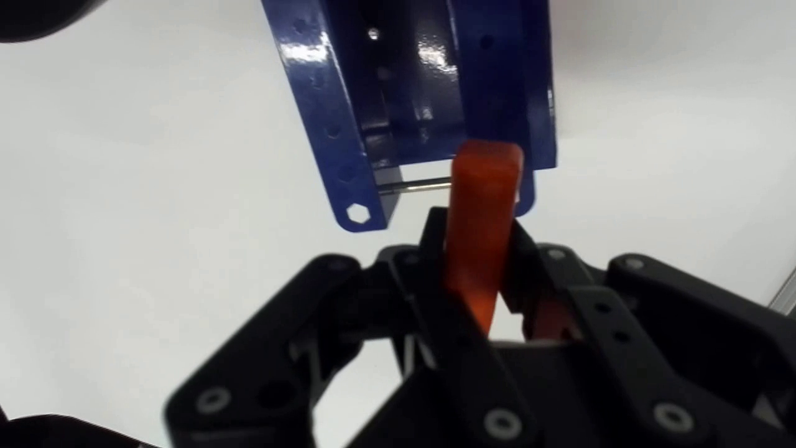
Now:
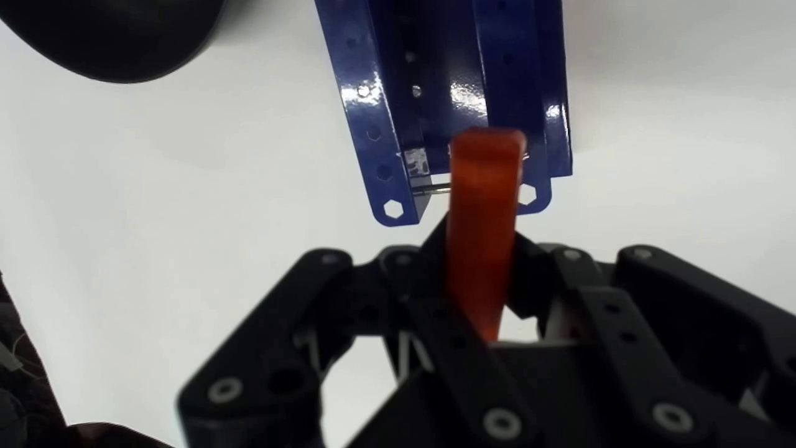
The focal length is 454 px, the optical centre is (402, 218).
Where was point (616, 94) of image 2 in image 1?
[606, 77]
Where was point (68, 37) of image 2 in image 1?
out of view
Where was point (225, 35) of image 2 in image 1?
out of view
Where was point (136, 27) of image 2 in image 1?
out of view
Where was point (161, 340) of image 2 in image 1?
[107, 334]
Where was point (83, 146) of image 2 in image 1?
out of view
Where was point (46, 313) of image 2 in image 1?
out of view
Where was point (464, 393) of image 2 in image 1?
on the gripper
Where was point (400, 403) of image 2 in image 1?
on the gripper
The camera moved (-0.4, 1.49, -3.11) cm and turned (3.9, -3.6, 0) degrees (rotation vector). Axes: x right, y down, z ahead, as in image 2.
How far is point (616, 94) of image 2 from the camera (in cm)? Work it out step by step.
In image 1: (606, 77)
Lens distortion: small
With the camera's turn undone = (606, 77) rotated by (-3.9, 3.6, 0) degrees = (637, 106)
Shift in x = 637 - 616 = 21 px
Pixels from centre = 637 - 402 = 235 px
Depth = (focal length * move right - pixels from centre * move ahead) / shift = (454 * (-0.4) - 235 * (-3.11)) / 21 = (-181.6 - (-730.85)) / 21 = 549.25 / 21 = 26.2 cm
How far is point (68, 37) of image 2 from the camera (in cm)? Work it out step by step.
In image 1: out of view, so can't triangulate
Depth ≈ 28.3 cm
